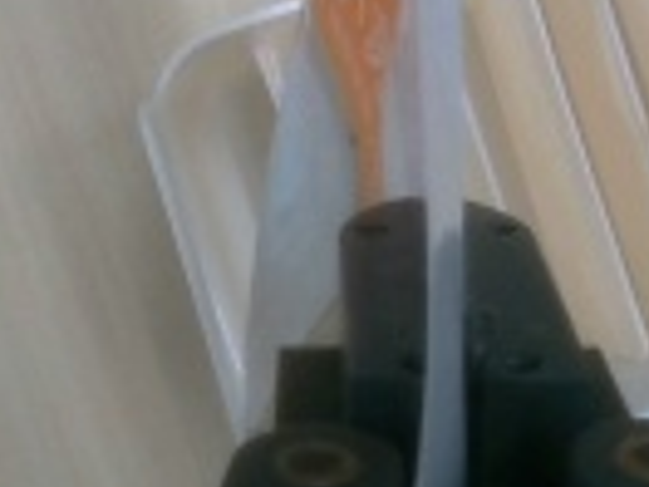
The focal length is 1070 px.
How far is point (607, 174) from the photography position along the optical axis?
31.6 cm

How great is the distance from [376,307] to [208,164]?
0.905 feet

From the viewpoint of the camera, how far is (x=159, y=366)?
36.8 cm

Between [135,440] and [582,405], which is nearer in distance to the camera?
[582,405]

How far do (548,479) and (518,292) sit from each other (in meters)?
0.019

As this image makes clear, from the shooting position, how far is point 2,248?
1.192ft

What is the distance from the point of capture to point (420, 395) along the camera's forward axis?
83mm

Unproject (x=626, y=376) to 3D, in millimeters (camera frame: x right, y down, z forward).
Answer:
(86, 38, 306)

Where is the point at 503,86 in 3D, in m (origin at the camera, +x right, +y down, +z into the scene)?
(0.054, -0.047, 0.320)

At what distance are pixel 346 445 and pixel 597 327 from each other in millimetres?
255

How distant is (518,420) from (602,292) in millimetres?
245

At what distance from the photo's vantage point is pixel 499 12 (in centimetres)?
31.8

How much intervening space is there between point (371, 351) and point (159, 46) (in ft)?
0.962

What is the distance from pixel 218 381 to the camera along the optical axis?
0.366 meters

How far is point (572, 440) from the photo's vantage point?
2.96 inches

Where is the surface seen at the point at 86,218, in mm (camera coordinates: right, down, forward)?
(-81, -9, 364)

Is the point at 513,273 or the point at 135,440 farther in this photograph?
the point at 135,440

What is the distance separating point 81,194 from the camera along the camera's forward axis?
1.194ft

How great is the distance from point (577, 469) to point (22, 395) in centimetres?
31.9

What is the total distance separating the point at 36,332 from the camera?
36.5cm
